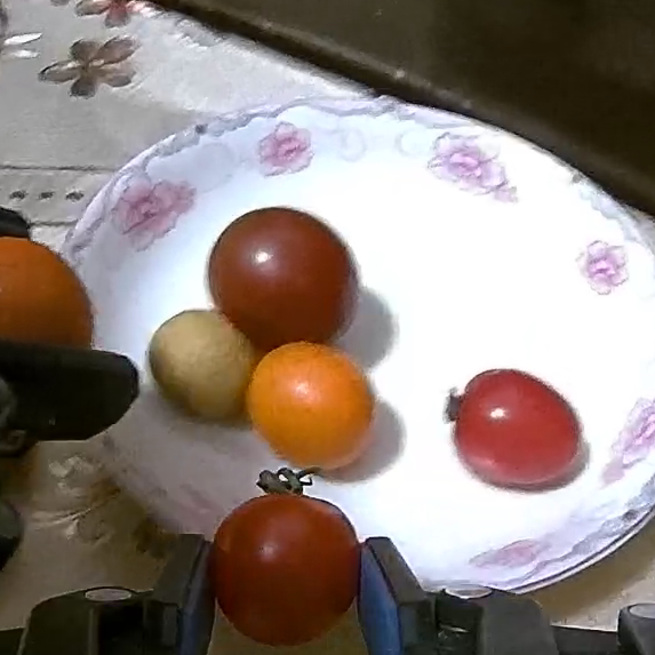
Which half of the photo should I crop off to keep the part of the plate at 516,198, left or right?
Left.
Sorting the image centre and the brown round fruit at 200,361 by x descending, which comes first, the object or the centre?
The centre.
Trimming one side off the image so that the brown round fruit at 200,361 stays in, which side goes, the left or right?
Right.
